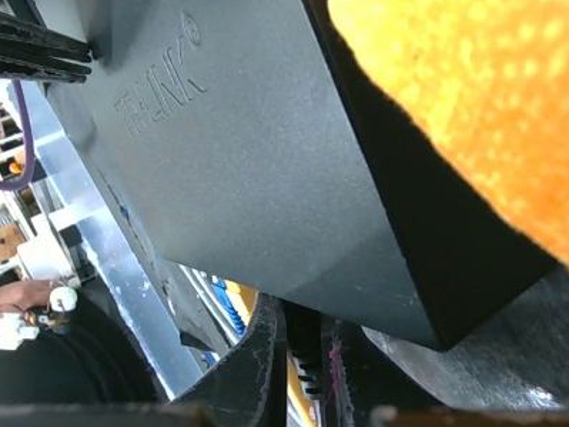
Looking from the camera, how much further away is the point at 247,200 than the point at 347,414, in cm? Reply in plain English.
The depth gap between the point at 347,414 and the farther point at 247,200 is 3.8 cm.
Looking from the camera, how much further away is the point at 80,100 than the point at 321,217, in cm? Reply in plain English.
The depth gap between the point at 321,217 and the farther point at 80,100 is 25.3 cm.
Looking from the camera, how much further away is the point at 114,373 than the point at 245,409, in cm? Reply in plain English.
The depth gap between the point at 245,409 and the farther point at 114,373 is 86.9 cm.
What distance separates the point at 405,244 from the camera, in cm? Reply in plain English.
The point at 405,244 sits 7.0 cm from the camera.
